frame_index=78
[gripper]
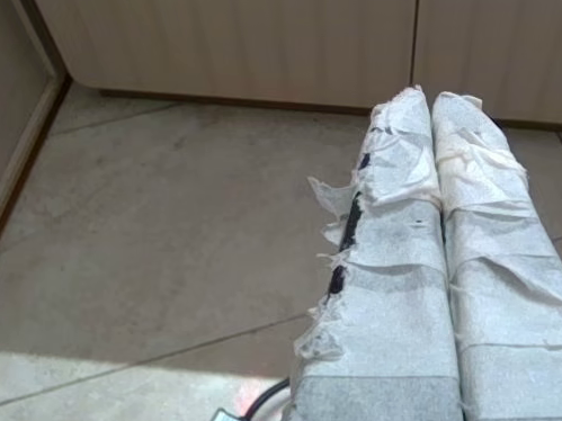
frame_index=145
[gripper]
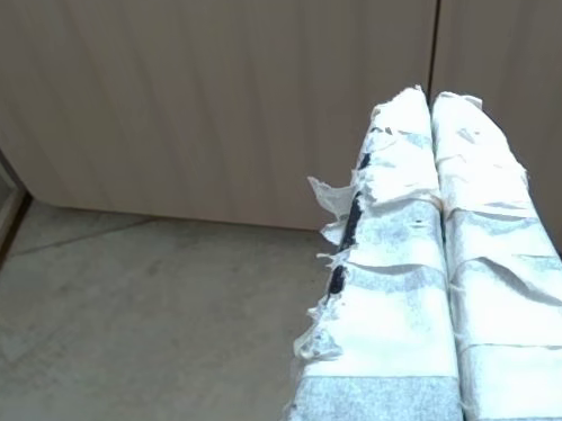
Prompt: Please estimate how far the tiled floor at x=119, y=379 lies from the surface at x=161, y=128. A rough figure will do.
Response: 27 cm

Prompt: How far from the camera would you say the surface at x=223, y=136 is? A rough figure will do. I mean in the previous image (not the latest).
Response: 96 cm

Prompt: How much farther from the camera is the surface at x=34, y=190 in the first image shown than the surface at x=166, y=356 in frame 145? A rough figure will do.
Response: 13 cm

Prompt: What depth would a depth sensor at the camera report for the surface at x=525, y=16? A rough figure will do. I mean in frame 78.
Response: 73 cm

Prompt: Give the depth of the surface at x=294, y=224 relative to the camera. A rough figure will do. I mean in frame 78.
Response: 87 cm

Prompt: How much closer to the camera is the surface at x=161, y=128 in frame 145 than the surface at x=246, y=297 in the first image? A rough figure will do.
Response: 13 cm

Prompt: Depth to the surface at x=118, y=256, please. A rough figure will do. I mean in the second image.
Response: 87 cm

